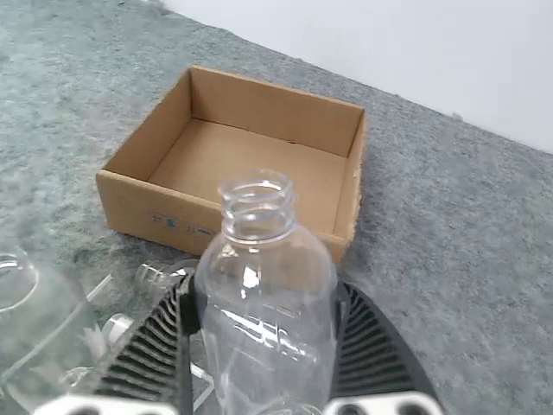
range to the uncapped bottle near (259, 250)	11cm
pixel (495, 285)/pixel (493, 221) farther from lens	pixel (493, 221)
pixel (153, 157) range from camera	30cm
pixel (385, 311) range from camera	25cm
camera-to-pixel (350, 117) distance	32cm
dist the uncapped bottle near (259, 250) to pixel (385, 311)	17cm
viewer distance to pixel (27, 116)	33cm
